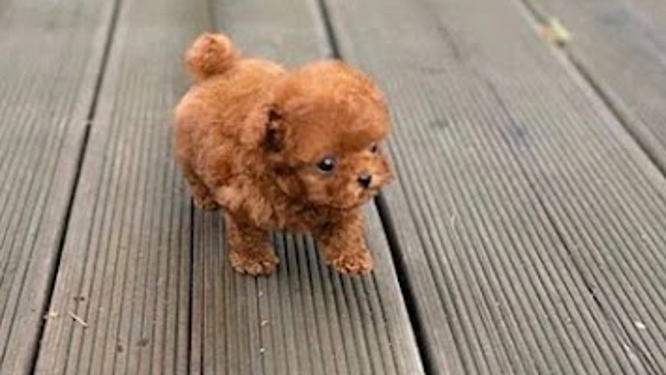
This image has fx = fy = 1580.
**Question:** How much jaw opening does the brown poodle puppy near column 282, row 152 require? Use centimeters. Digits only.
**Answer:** 11.7

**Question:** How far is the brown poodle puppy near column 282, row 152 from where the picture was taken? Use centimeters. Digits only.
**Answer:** 86.4

